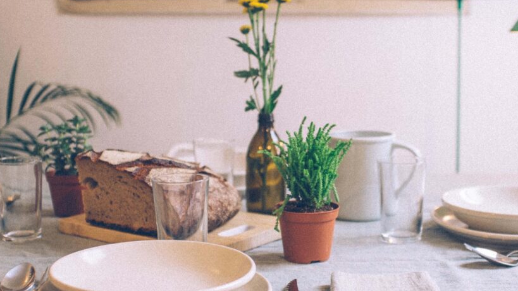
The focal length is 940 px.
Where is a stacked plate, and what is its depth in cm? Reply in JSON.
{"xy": [152, 290], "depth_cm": 115.0}
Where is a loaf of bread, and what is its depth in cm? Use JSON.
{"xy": [135, 190], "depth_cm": 141.5}
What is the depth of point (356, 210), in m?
1.572
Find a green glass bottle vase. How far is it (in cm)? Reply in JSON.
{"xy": [263, 169], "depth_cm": 156.5}
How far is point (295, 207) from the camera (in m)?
1.356
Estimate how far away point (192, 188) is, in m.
1.257
